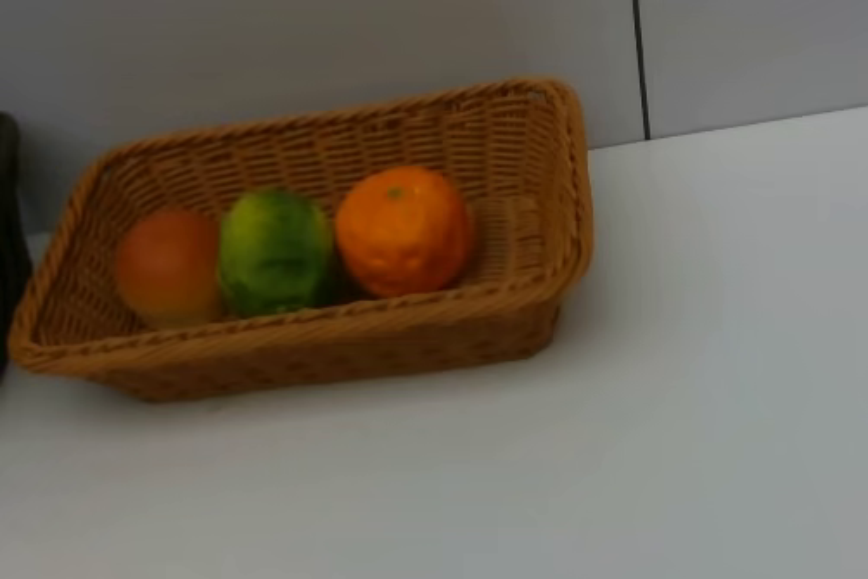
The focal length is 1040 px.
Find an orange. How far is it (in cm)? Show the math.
Pixel: (402, 230)
Endpoints: (340, 248), (471, 215)
Apparent span = sqrt((471 - 340)^2 + (248 - 215)^2) = 135 px
Real span: about 7.2 cm
Distance = focal length * real span / apparent span = 1040 * 7.2 / 135 = 55.5 cm
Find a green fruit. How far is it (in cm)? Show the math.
Pixel: (274, 251)
Endpoints: (218, 253), (334, 253)
Apparent span = 334 - 218 = 116 px
Real span: about 5.7 cm
Distance = focal length * real span / apparent span = 1040 * 5.7 / 116 = 51.1 cm
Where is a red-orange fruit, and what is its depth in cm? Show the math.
Pixel: (166, 263)
Endpoints: (114, 267), (216, 265)
Apparent span = sqrt((216 - 114)^2 + (267 - 265)^2) = 102 px
Real span: about 5.5 cm
Distance = focal length * real span / apparent span = 1040 * 5.5 / 102 = 56.1 cm
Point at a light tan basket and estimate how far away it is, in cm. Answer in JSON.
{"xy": [348, 337], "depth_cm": 49.1}
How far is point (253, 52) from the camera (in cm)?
60.3
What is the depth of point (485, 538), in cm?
47.0
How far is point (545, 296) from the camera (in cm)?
48.3
